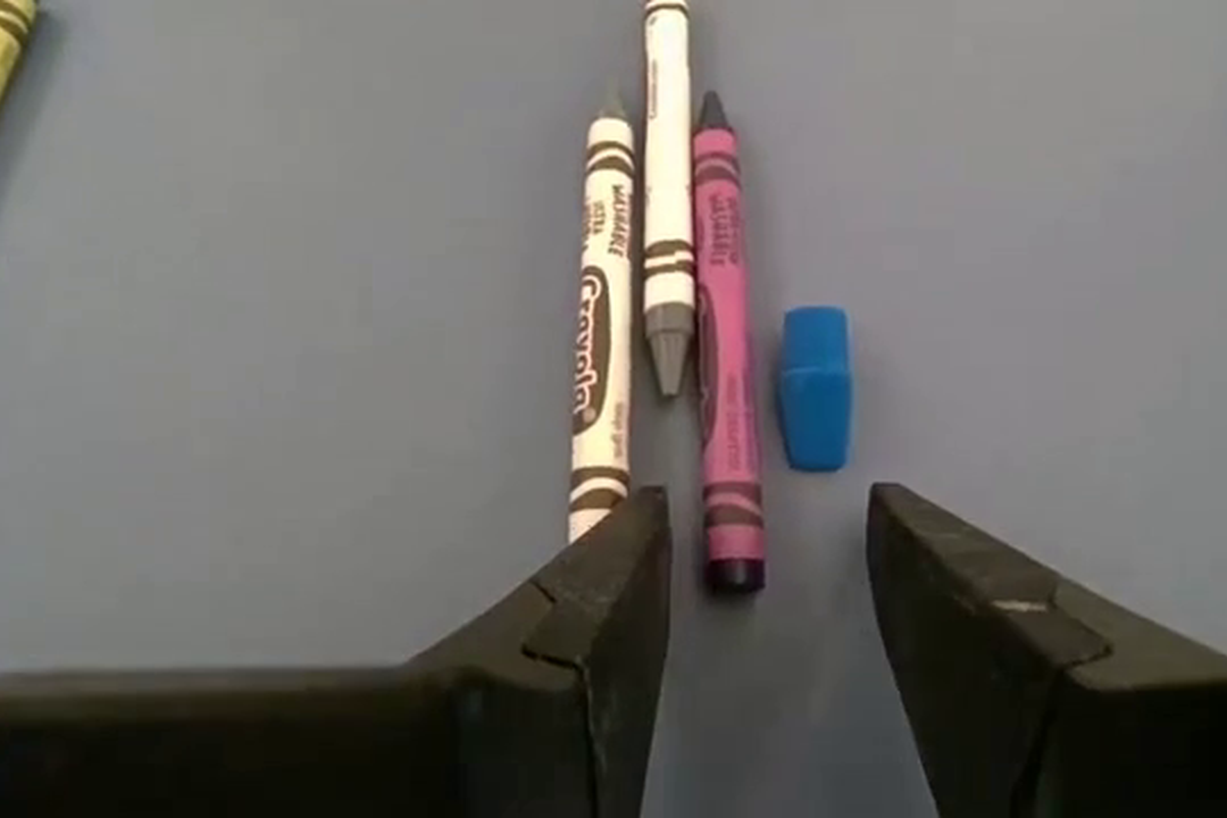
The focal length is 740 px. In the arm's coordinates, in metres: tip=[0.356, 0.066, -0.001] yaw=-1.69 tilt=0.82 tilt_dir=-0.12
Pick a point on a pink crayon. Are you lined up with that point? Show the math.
Pink crayon: at (721, 339)
Where the gripper would land if it went straight down: (767, 531)
Offset right in the image ~ -0.006 m
Offset up in the image ~ 0.028 m
Image right, in the arm's axes = (cos(yaw), sin(yaw)) = (cos(-1.69), sin(-1.69)) = (-0.119, -0.993)
Image up, in the arm's axes = (-sin(yaw), cos(yaw)) = (0.993, -0.119)
Move = offset right * image right + offset up * image up = -0.006 * (-0.119, -0.993) + 0.028 * (0.993, -0.119) = (0.029, 0.003) m
Target = tip + move = (0.356, 0.066) + (0.029, 0.003) = (0.385, 0.069) m
Distance to move = sqrt(0.029**2 + 0.003**2) = 0.029 m
Lined up (within 0.02 m)? 0.029 >= 0.02, so no
